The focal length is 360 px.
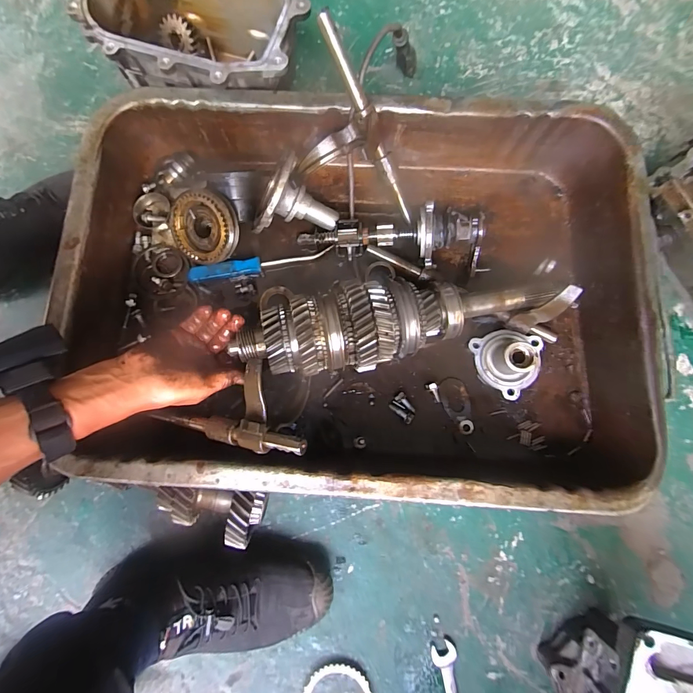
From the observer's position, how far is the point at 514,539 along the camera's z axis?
45.2cm

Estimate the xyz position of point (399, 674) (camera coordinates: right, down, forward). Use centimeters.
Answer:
(5.5, 35.6, 43.0)

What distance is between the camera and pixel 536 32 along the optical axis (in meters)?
0.53

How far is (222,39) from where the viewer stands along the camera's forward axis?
47.6 centimetres

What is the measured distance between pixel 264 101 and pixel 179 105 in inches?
4.06

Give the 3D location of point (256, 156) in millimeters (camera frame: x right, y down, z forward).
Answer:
(-126, -266, 474)

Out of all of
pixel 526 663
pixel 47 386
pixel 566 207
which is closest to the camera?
pixel 47 386

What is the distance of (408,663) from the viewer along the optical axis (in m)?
0.43

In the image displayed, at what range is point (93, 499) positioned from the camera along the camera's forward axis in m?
0.44

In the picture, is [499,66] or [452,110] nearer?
[452,110]

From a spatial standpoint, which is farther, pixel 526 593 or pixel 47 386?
pixel 526 593

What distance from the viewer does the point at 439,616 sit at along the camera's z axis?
1.439 ft

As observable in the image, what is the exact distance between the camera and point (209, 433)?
1.216ft

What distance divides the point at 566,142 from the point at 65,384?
60.9 centimetres

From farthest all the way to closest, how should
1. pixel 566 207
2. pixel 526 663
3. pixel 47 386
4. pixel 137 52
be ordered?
1. pixel 566 207
2. pixel 526 663
3. pixel 137 52
4. pixel 47 386

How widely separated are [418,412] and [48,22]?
0.82m

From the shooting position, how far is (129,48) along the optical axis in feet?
1.24

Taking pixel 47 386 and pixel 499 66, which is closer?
pixel 47 386

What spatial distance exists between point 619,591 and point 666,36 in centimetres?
77.6

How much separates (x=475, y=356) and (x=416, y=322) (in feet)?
0.36

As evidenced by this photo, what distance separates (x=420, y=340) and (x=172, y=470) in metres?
0.29

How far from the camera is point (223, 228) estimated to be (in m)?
0.42

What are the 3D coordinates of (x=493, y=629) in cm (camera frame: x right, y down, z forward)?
(16.2, 31.1, 44.0)
